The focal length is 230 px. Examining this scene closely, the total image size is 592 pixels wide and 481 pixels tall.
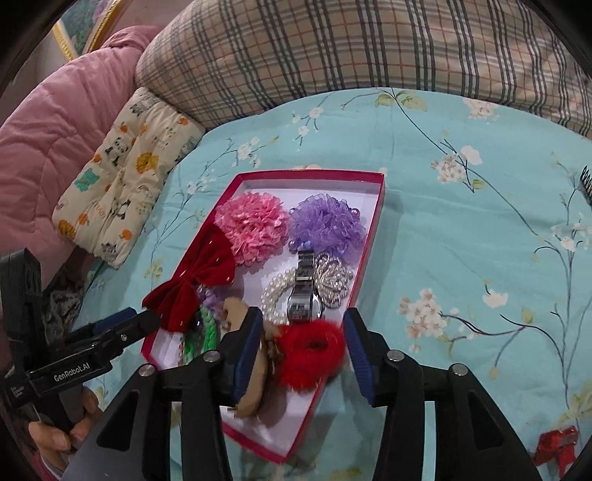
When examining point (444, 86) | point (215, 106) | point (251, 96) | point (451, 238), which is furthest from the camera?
point (215, 106)

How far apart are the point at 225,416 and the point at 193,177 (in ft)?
1.369

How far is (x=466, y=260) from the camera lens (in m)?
0.174

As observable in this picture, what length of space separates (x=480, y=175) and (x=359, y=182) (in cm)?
15.7

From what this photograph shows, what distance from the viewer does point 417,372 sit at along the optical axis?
0.065 metres

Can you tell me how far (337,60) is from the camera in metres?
0.276

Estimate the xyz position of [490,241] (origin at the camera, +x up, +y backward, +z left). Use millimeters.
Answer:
(13, -170, -191)

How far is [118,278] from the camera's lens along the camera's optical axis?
374mm

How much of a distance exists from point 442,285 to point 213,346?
22.4cm

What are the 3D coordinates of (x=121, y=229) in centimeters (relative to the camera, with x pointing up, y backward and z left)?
(5.5, -40.3, 41.1)

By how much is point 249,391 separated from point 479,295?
21.2cm

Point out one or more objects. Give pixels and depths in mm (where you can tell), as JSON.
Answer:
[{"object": "fluffy red scrunchie", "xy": [311, 352], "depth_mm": 153}, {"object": "small red bow", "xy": [555, 444]}, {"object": "pearl bracelet", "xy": [276, 292]}, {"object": "sparkly brooch", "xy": [333, 281], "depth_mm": 202}, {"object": "watch", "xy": [303, 292], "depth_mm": 177}, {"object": "plaid pillow", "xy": [352, 48]}]

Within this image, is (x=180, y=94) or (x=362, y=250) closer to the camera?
(x=362, y=250)

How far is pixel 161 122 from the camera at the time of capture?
0.428 m

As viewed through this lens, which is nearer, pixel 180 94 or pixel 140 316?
pixel 140 316

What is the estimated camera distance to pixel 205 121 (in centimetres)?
48.4

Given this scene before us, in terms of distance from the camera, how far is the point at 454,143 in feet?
0.723

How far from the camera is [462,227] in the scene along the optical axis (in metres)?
0.191
